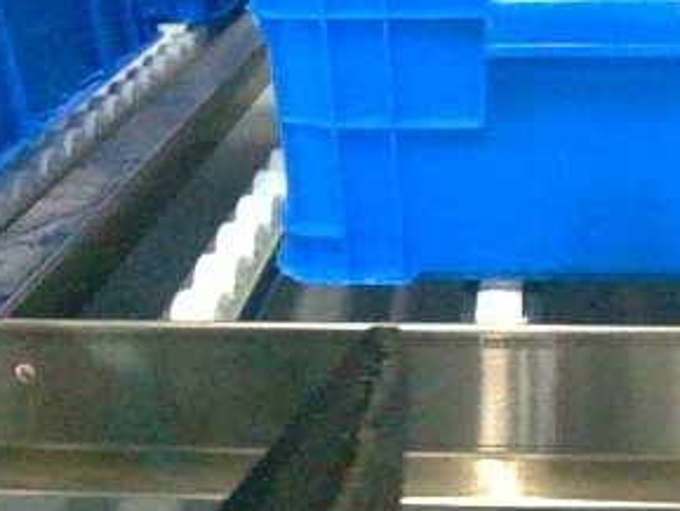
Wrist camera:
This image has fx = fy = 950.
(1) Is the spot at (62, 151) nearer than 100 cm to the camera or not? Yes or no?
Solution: Yes
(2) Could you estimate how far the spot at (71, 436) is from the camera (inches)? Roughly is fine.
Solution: 18 in
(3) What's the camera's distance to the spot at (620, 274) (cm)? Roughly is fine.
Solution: 44 cm
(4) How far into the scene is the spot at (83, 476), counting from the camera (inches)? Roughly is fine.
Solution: 18 in
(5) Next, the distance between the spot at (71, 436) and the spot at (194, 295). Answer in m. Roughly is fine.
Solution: 0.08 m
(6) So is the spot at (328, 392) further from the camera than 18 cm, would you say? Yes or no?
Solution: No
